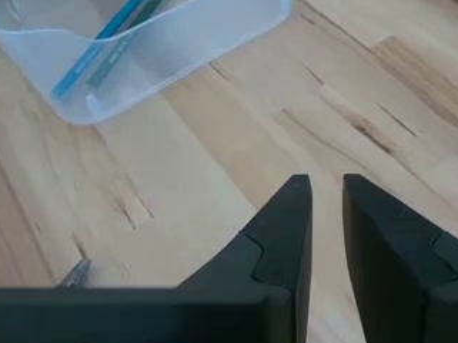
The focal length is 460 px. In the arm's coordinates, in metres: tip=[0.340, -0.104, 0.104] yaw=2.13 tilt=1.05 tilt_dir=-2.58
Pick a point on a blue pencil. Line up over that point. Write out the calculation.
Blue pencil: pixel (119, 17)
Going straight down, the gripper lands at: (304, 331)
Error right in the picture: about -0.126 m
Error up in the picture: about 0.204 m
Picture right, in the arm's axes = (cos(yaw), sin(yaw)) = (cos(2.13), sin(2.13)) = (-0.531, 0.848)
Picture up, in the arm's axes = (-sin(yaw), cos(yaw)) = (-0.848, -0.531)
Move = error right * picture right + error up * picture up = -0.126 * (-0.531, 0.848) + 0.204 * (-0.848, -0.531) = (-0.106, -0.215) m
Target = tip + move = (0.340, -0.104) + (-0.106, -0.215) = (0.234, -0.319) m
Distance to move = sqrt((-0.106)^2 + (-0.215)^2) = 0.240 m
Lined up before the move (within 0.02 m)? 0.240 >= 0.02, so no
